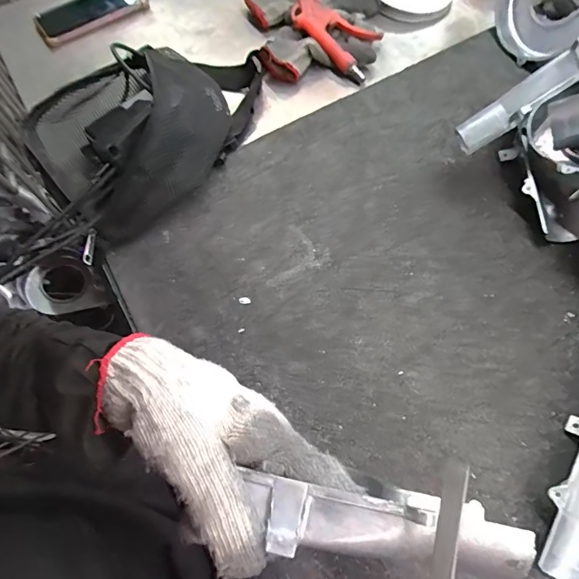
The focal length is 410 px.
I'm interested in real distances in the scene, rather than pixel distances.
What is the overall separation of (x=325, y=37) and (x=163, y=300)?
422 mm

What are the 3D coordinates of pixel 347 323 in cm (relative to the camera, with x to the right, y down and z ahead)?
(5.7, 3.5, 41.0)

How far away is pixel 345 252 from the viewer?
448mm

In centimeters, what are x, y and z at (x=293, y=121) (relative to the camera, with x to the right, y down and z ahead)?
(0.5, -21.9, 54.5)

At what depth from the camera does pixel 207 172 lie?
47.7 cm

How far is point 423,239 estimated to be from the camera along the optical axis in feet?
1.487

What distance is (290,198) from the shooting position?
19.03 inches

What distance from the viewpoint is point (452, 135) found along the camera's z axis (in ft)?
1.708

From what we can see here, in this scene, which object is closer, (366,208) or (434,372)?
(434,372)

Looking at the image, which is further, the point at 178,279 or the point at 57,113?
the point at 57,113

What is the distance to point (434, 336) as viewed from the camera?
402mm

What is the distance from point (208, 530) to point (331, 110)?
1.676ft

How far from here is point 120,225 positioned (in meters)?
0.446

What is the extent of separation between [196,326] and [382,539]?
0.894ft

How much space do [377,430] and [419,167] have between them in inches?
12.28

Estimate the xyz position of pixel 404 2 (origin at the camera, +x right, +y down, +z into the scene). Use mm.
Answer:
(175, -440, 655)

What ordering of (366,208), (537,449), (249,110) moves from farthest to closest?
(249,110) → (366,208) → (537,449)

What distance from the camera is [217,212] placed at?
0.478 meters

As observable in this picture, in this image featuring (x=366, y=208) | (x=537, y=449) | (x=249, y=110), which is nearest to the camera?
(x=537, y=449)

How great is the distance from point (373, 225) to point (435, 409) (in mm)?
205

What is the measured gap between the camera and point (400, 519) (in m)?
0.196

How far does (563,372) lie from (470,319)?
9.1 centimetres
